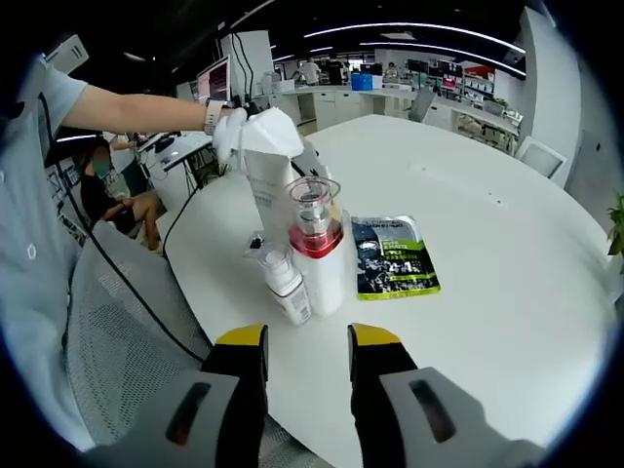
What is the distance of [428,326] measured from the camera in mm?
201

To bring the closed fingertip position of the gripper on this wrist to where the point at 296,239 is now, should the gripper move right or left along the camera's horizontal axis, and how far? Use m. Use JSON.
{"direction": "left", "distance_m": 0.021}

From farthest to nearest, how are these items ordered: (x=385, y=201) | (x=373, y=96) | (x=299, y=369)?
(x=373, y=96) > (x=385, y=201) > (x=299, y=369)

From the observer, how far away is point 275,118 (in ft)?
0.60

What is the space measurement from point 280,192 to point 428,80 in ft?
18.41

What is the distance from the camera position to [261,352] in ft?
0.26

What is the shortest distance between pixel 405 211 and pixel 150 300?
0.46 meters

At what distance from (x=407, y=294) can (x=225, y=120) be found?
0.950ft

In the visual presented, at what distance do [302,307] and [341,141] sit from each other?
61.4cm

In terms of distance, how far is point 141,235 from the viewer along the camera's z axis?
114.0cm

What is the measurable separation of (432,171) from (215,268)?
1.807 feet

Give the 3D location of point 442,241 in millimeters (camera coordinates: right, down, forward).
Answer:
(219, 13, 290)

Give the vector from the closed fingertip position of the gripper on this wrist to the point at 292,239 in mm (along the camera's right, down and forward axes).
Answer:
(-25, -51, 35)

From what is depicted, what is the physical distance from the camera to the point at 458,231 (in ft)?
0.98

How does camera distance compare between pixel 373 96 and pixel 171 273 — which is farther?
pixel 373 96

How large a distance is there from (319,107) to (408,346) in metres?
3.15

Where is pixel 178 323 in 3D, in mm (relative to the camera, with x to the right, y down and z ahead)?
(-192, 131, 236)

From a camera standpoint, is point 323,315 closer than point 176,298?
Yes

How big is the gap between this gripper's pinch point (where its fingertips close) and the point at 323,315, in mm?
114

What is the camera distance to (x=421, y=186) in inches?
16.11

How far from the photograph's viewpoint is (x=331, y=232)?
0.15 metres

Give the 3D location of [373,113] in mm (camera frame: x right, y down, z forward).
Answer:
(909, -1710, 2460)

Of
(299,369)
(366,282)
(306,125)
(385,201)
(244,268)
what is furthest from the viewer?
(306,125)

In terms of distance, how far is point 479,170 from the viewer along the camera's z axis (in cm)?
45.2

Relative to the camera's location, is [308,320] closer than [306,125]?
Yes

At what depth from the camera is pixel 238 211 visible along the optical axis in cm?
42.8

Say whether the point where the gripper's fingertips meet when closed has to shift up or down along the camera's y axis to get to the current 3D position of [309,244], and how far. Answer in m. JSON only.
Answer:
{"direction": "up", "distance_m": 0.048}
